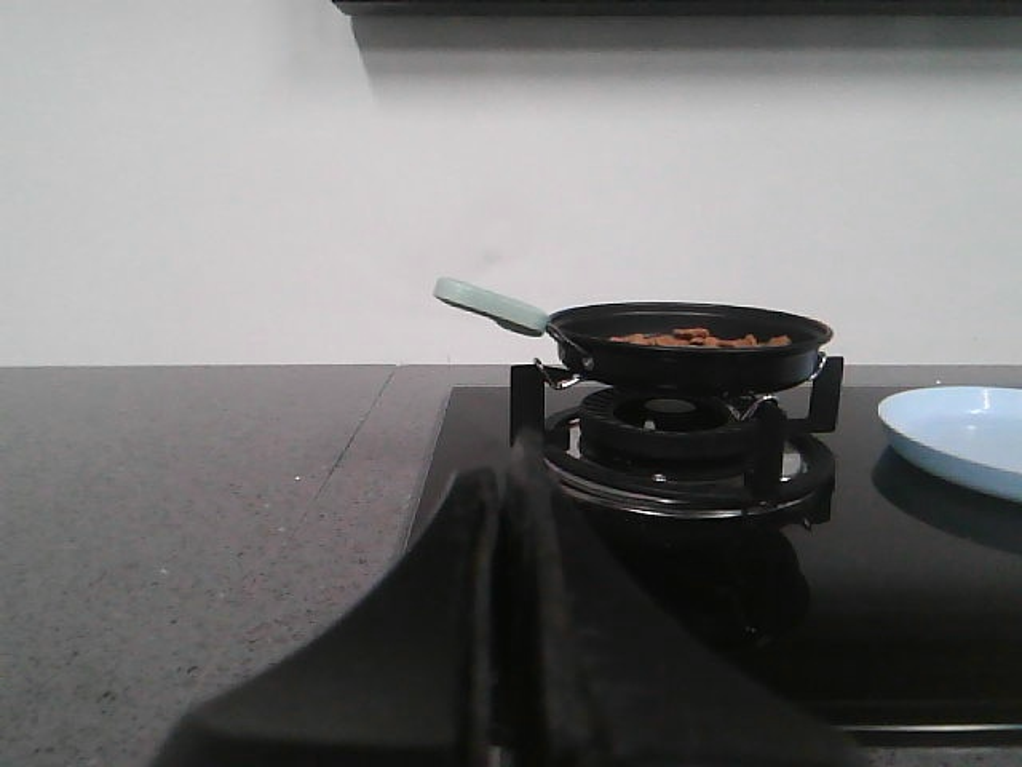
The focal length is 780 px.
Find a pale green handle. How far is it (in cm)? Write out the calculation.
Location: (491, 306)
Endpoints: (435, 289), (547, 326)
Span in the image = √((547 - 435)² + (326 - 289)²) = 118 px
True span ≈ 6.3 cm
Distance = focal length × true span / span in the image = 780 × 6.3 / 118 = 41.6 cm
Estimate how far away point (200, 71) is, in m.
0.689
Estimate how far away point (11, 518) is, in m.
0.425
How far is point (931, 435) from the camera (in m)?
0.507
